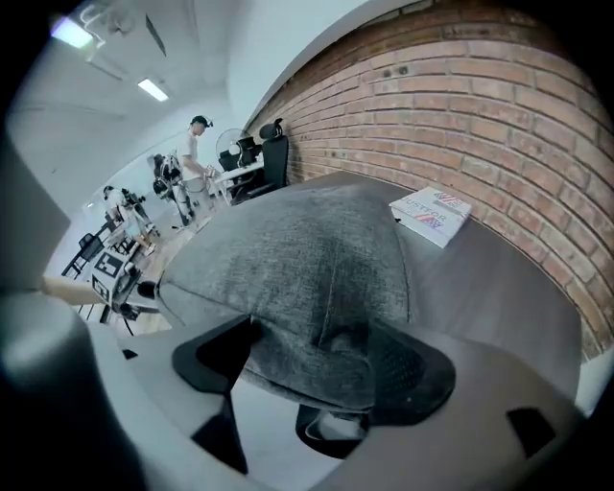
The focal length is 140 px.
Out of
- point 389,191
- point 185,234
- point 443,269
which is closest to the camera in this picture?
point 443,269

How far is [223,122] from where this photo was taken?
256.3cm

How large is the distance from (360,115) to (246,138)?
194.9cm

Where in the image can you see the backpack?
[307, 268]

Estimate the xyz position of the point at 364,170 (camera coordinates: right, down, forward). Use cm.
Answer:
(27.3, -38.4, 65.1)

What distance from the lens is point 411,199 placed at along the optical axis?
1.154ft

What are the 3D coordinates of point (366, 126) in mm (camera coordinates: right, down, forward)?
(248, -532, 505)

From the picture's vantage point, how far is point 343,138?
0.655 metres

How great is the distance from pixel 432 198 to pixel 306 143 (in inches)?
38.99

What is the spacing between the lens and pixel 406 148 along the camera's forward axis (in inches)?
16.21

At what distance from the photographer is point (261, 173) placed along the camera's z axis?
1813 mm

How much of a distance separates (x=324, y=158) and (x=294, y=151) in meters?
0.510

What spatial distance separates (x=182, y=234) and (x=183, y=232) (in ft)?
0.192

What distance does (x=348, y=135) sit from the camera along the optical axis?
0.617 meters

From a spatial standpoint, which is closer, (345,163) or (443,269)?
(443,269)

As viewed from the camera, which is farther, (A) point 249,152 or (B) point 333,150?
(A) point 249,152

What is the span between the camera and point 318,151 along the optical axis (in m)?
0.906

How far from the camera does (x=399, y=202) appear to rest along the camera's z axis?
0.346 meters
